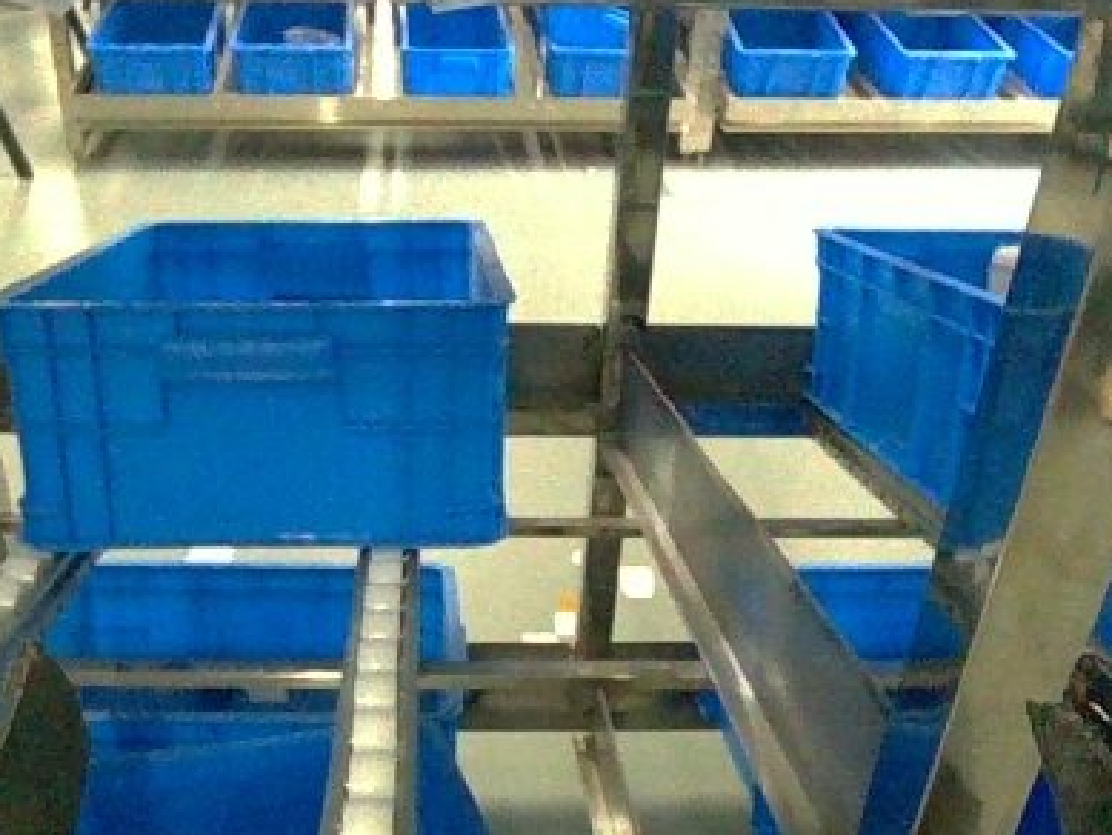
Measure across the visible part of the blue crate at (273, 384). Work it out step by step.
Actual size: about 30.1 cm
Edges: (13, 389), (505, 381)
Apparent size = sqrt((505 - 13)^2 + (389 - 381)^2) = 492 px
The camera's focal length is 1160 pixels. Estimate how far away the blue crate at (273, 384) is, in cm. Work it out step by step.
Depth = focal length * actual size / apparent size = 1160 * 30.1 / 492 = 71.0 cm
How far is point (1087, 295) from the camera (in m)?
0.301
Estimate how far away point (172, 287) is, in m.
1.078
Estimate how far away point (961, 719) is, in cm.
37.3
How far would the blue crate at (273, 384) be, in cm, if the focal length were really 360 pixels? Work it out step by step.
Depth = focal length * actual size / apparent size = 360 * 30.1 / 492 = 22.0 cm
